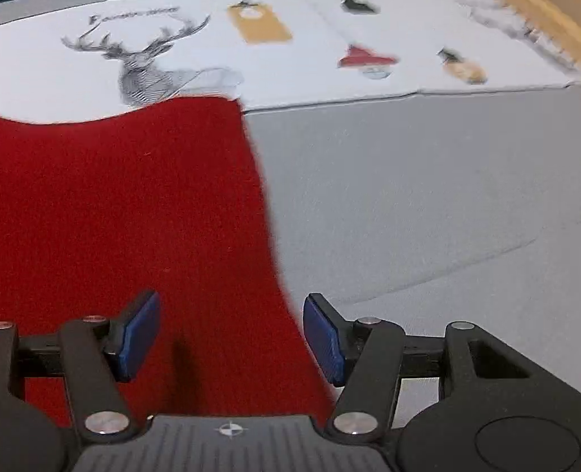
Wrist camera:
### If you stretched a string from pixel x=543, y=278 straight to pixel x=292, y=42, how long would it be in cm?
36

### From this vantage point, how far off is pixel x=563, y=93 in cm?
48

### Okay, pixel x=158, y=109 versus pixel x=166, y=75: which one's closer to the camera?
pixel x=158, y=109

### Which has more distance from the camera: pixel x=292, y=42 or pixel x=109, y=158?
pixel x=292, y=42

